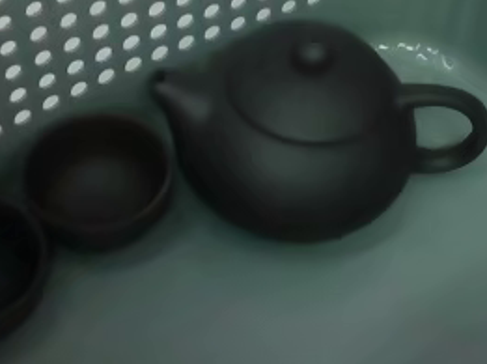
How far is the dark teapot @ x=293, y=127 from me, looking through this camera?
35.4 cm.
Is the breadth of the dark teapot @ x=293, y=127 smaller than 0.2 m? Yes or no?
Yes.
